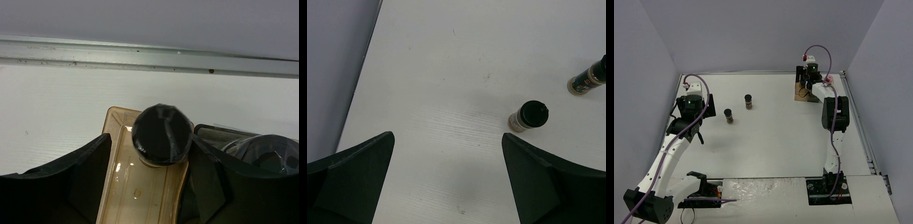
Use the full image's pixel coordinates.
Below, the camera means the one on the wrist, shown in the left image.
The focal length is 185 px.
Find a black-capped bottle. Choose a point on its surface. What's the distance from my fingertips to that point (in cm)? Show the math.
Where the fingertips would meet: at (147, 137), depth: about 14.9 cm
Black-capped bottle: at (162, 134), depth: about 12.0 cm
Forward = object depth - fingertip depth = 12.0 - 14.9 = -2.9 cm
Right of the fingertips: about 0.9 cm
Down from the fingertips: about -0.6 cm
Straight-line distance = sqrt(forward^2 + right^2 + down^2) = sqrt((-2.9)^2 + 0.9^2 + (-0.6)^2) = 3.1 cm
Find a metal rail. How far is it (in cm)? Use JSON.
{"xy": [149, 51], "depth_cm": 26.9}
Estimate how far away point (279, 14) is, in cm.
19.1
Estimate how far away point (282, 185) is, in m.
0.043
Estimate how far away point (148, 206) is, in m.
0.206
